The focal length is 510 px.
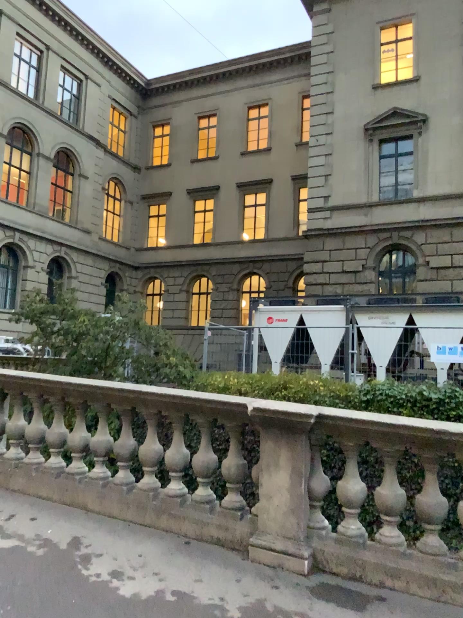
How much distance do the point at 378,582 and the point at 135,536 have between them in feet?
5.61

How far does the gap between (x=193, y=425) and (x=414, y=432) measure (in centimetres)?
170

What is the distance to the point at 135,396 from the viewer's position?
4223 millimetres

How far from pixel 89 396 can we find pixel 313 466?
203 cm

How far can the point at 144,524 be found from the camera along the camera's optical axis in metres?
3.95

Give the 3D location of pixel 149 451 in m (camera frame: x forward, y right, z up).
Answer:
(4.17, -0.66, -1.21)

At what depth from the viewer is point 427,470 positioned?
3262mm

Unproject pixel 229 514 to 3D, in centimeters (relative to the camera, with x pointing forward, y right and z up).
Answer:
(381, -1, -157)

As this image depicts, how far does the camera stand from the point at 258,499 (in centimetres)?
362

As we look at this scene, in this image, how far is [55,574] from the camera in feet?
10.2

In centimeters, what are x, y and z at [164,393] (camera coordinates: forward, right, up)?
(412, -53, -73)

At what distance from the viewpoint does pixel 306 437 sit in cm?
358

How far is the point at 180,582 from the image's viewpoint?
314 cm

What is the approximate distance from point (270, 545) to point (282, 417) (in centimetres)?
85

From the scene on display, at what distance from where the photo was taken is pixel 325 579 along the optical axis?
330cm

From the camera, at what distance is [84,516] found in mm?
4059
